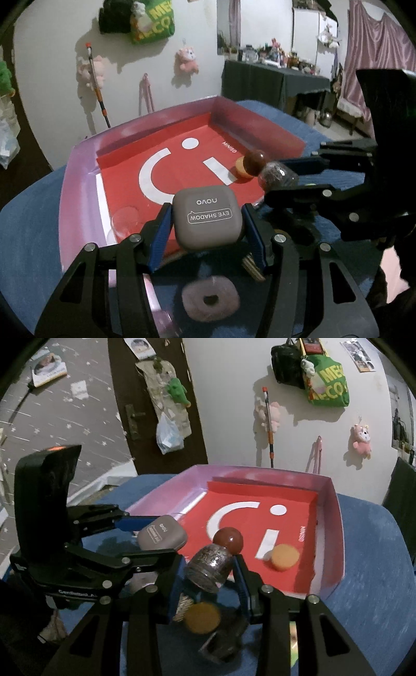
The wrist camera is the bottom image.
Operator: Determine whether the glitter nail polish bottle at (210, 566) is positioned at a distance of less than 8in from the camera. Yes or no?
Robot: Yes
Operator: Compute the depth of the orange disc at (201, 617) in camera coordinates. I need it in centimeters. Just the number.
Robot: 14.4
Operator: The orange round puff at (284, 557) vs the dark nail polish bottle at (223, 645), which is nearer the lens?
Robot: dark nail polish bottle
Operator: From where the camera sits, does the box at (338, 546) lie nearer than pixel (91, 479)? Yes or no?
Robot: Yes
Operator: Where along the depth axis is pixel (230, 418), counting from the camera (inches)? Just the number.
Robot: 46.6
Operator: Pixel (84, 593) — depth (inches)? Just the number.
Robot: 3.0
